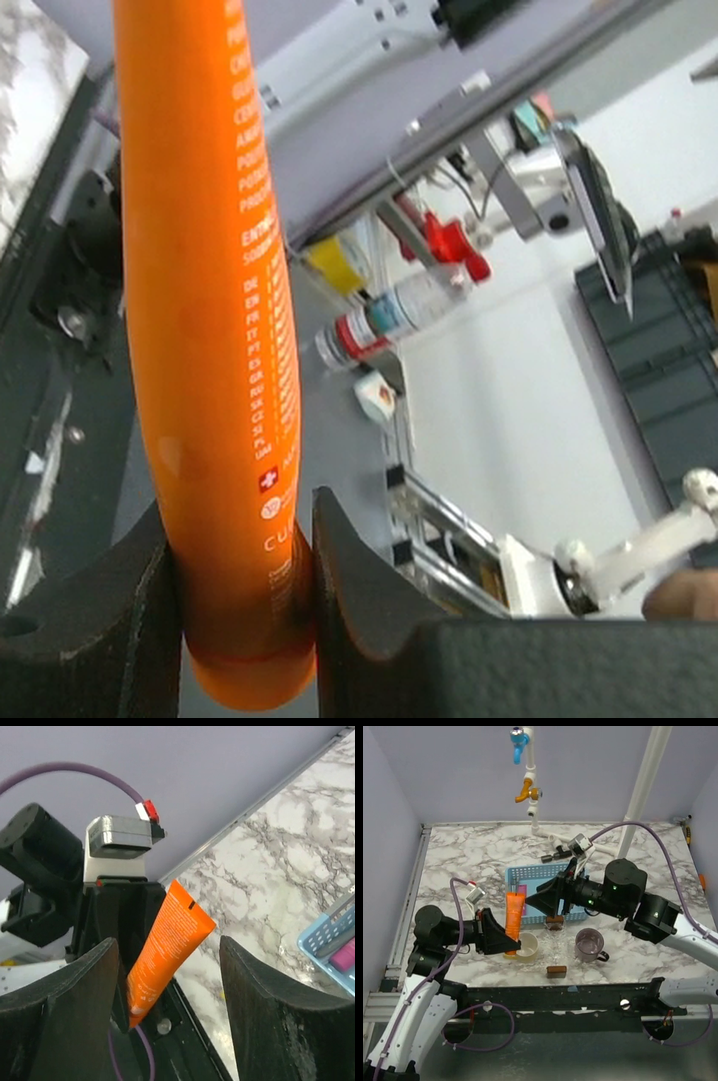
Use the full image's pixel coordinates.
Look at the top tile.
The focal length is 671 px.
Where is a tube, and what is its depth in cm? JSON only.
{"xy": [211, 256], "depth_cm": 7.9}
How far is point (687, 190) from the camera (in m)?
2.665
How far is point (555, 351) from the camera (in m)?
2.672
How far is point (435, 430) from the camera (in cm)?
284.0
